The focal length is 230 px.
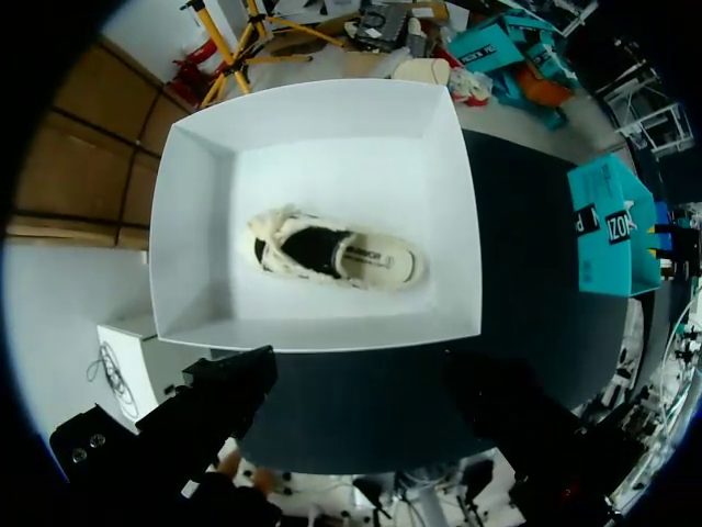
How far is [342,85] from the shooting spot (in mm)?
210

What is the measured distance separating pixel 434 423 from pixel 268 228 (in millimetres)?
431

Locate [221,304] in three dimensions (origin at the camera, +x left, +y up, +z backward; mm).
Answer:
(231, -59, -341)

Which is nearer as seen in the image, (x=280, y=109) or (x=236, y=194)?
(x=280, y=109)

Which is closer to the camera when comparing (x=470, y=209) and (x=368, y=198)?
(x=470, y=209)

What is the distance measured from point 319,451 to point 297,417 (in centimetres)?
9.7

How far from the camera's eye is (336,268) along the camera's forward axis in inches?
10.22

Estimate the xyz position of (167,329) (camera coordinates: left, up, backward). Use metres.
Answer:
(0.251, -0.079, -0.222)

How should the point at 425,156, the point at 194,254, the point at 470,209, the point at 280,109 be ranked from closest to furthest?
1. the point at 470,209
2. the point at 280,109
3. the point at 194,254
4. the point at 425,156

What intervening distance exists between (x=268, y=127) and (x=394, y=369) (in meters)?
0.427

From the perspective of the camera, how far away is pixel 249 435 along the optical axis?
1.134 ft

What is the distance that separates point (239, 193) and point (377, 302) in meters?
0.289

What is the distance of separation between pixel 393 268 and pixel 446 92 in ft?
0.809

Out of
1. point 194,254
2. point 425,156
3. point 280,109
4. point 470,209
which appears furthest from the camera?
point 425,156

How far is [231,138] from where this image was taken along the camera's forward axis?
29.2 centimetres

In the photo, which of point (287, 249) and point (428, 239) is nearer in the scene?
point (287, 249)

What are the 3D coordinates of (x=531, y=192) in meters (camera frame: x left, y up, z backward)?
(-0.346, 0.153, -0.347)

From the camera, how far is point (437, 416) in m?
0.349

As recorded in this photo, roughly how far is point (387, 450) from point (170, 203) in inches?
21.94

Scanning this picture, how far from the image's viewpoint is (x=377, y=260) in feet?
1.040

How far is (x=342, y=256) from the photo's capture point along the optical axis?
0.321 metres

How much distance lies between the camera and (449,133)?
0.229m

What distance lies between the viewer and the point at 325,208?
341mm
